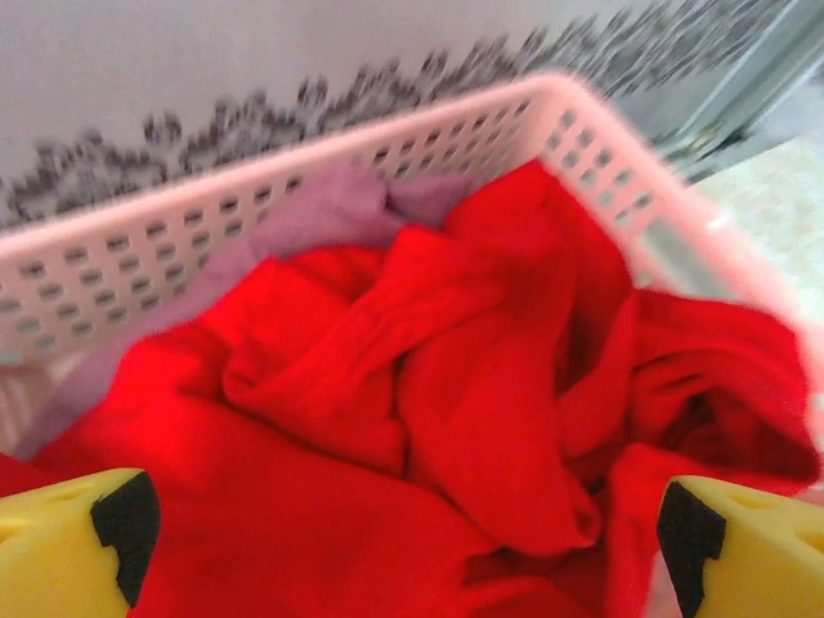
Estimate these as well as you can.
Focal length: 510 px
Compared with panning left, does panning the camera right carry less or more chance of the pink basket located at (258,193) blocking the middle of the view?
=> less
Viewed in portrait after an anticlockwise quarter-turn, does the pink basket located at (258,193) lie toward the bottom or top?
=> bottom
